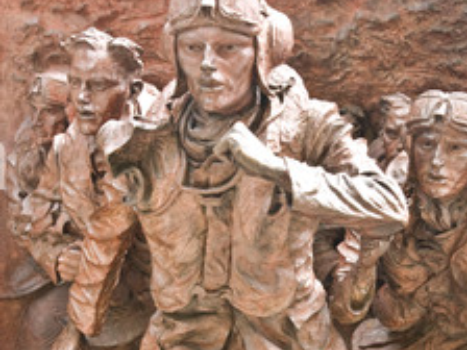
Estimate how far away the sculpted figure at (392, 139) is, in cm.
748.4
